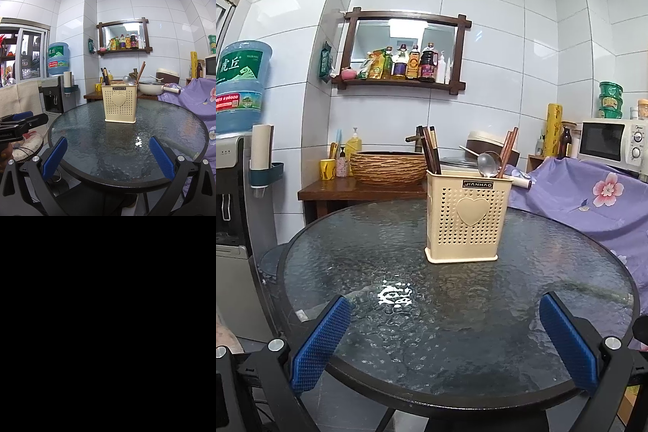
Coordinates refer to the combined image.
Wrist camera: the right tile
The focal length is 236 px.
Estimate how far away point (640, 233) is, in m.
0.616
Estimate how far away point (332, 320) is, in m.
0.089
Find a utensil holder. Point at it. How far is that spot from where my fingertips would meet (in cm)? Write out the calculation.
Where the fingertips would meet: pixel (445, 289), depth ≈ 13.1 cm
Utensil holder: pixel (468, 218), depth ≈ 40.1 cm
Ahead = object depth − fingertip depth = 40.1 − 13.1 = 27.0 cm
Right of the fingertips ≈ 3.9 cm
Down from the fingertips ≈ -5.1 cm
Total distance = √(ahead² + right² + down²) = √(27.0² + 3.9² + (-5.1)²) = 27.8 cm
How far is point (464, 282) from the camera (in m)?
0.373
